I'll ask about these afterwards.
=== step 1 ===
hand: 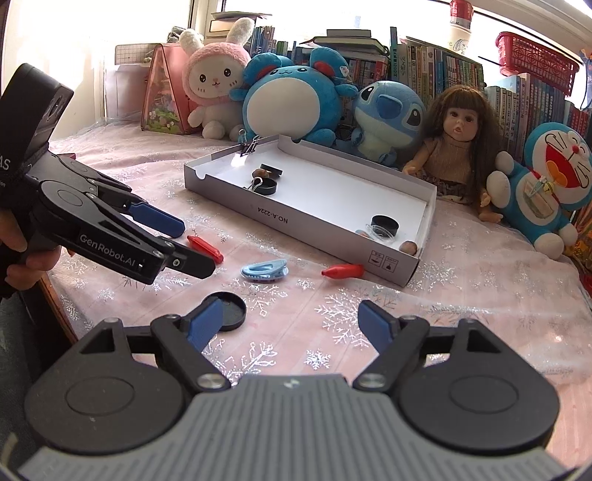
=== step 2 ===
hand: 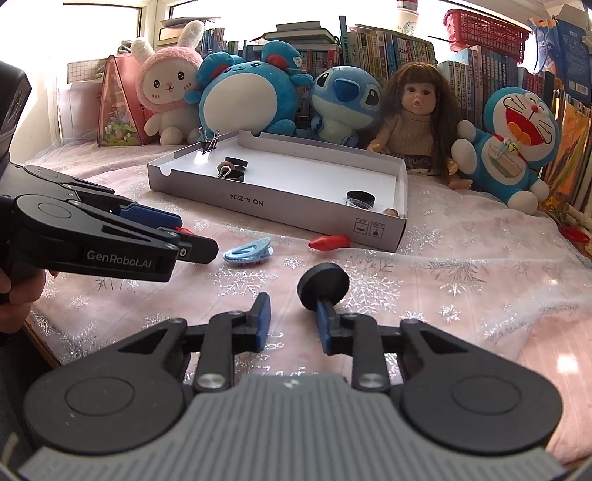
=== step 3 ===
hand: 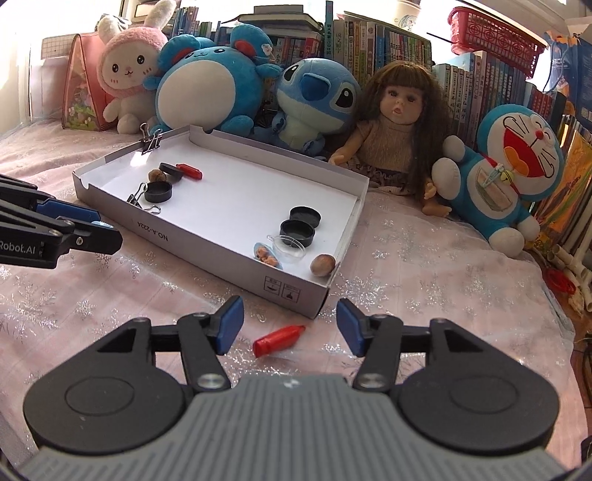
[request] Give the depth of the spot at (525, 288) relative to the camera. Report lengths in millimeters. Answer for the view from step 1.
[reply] 246
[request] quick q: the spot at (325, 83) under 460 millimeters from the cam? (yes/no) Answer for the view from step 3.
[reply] Yes.
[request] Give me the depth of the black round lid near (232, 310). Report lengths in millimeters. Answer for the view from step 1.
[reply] 193
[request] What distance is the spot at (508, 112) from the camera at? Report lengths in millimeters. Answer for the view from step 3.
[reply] 303
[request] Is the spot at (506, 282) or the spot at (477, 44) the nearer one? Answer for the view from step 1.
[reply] spot at (506, 282)
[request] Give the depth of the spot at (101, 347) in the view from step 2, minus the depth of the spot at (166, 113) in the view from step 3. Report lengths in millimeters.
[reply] -285
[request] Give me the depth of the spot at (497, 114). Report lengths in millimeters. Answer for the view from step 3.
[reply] 318
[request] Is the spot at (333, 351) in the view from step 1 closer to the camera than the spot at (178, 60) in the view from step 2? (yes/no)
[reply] Yes.
